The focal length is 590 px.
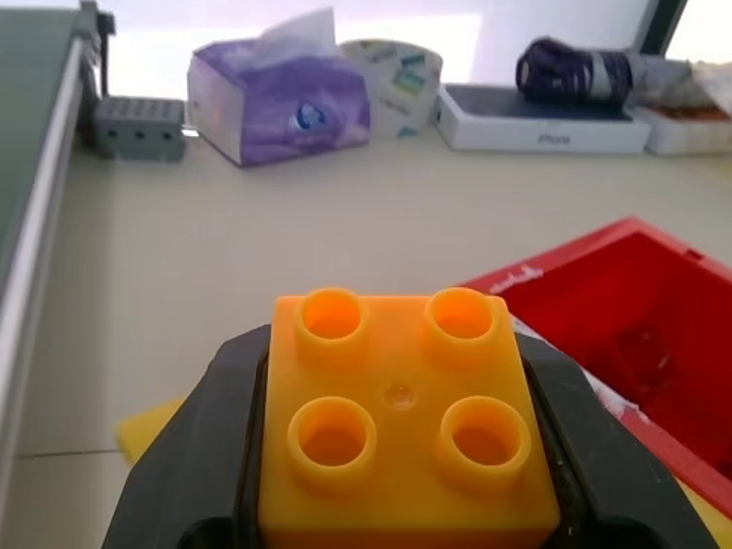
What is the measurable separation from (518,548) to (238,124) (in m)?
0.40

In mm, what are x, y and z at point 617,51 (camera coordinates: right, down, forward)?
(240, -214, 589)

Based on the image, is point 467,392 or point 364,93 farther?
point 364,93

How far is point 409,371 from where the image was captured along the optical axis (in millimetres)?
73

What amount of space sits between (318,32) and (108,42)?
0.18 m

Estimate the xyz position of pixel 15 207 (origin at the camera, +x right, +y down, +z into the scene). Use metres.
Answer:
(-0.146, -0.028, 0.236)

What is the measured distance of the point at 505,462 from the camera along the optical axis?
0.06 meters

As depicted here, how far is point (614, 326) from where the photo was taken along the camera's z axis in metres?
0.28

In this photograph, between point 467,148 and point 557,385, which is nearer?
point 557,385

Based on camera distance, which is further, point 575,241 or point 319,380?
point 575,241

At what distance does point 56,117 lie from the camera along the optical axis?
12.51 inches

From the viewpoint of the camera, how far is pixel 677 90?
1.929ft

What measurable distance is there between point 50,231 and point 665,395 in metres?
0.28

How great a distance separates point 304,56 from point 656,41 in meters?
0.43

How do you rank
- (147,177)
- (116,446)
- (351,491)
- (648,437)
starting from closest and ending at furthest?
(351,491)
(648,437)
(116,446)
(147,177)

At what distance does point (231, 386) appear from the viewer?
0.236 feet

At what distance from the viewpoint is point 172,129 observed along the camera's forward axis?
427mm

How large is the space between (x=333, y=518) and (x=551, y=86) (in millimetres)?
575

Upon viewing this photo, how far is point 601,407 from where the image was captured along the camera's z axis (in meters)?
0.07

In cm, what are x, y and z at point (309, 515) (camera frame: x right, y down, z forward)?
(-0.6, 2.5, 6.0)

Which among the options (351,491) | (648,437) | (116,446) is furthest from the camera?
(116,446)

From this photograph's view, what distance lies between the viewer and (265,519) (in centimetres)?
6.0

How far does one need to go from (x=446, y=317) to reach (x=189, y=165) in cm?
39.8
